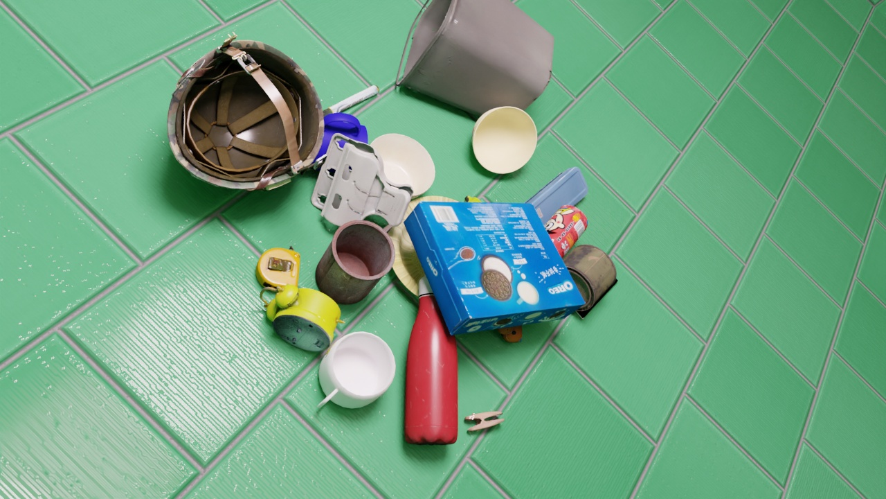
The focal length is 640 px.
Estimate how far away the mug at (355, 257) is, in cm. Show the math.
Edge pixels: (379, 226), (329, 297)
Physical span ≈ 12.5 cm
Span in the image = sqrt((379 - 329)^2 + (297 - 226)^2) = 87 px
Distance from the camera = focal length * physical span / span in the image = 640 * 12.5 / 87 = 92.0 cm
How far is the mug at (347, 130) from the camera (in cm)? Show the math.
Edge pixels: (313, 167), (365, 126)
Physical span ≈ 10.2 cm
Span in the image = sqrt((365 - 313)^2 + (167 - 126)^2) = 66 px
Distance from the camera = focal length * physical span / span in the image = 640 * 10.2 / 66 = 98.9 cm
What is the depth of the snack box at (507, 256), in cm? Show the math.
Edge pixels: (404, 222), (584, 303)
Physical span ≈ 29.6 cm
Span in the image = sqrt((584 - 404)^2 + (303 - 222)^2) = 197 px
Distance from the camera = focal length * physical span / span in the image = 640 * 29.6 / 197 = 96.2 cm
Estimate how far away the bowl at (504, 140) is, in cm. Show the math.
Edge pixels: (504, 106), (504, 174)
Physical span ≈ 12.2 cm
Span in the image = 174 - 106 = 68 px
Distance from the camera = focal length * physical span / span in the image = 640 * 12.2 / 68 = 114.8 cm
